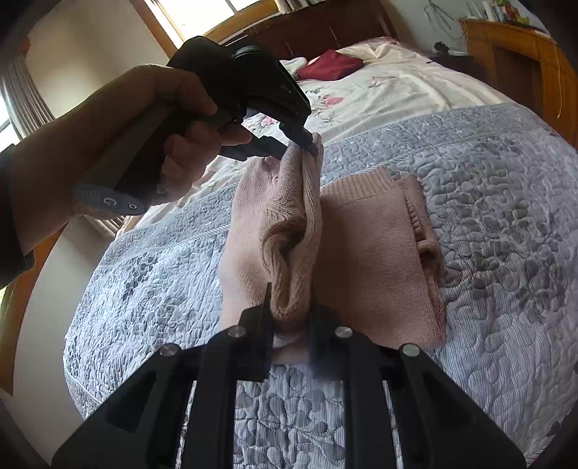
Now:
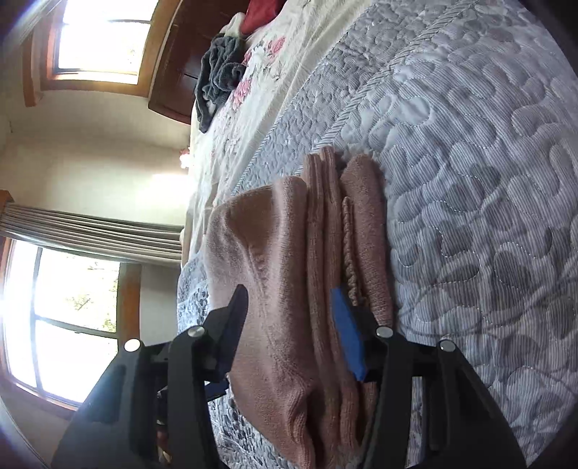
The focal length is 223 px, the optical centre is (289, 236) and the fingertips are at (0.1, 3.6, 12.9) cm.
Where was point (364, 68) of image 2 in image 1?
[418, 141]
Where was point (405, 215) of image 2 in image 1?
[438, 202]
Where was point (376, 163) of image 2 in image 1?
[420, 182]
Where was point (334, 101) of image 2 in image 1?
[393, 149]
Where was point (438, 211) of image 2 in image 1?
[456, 202]
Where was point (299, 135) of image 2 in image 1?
[353, 158]
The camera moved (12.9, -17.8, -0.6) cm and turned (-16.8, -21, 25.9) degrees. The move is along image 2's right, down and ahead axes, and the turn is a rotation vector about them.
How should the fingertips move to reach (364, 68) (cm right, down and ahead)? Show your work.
Match in image 1: (418, 141)
Lens distortion: too large to triangulate
Estimated depth ≈ 17.1 cm
Right of the camera ≈ 7.7 cm
Down from the camera ≈ -17.4 cm
From the fingertips = (right, down, depth) - fingertips = (7.7, -17.4, 17.1) - (0.1, 3.6, 12.9) = (7.6, -21.0, 4.2) cm
Between the fingers? no
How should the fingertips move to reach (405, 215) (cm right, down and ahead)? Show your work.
Match in image 1: (438, 202)
Lens distortion: too large to triangulate
Estimated depth ≈ 13.2 cm
Right of the camera ≈ 7.6 cm
Down from the camera ≈ -1.4 cm
From the fingertips = (right, down, depth) - fingertips = (7.6, -1.4, 13.2) - (0.1, 3.6, 12.9) = (7.5, -5.0, 0.3) cm
Between the fingers? no
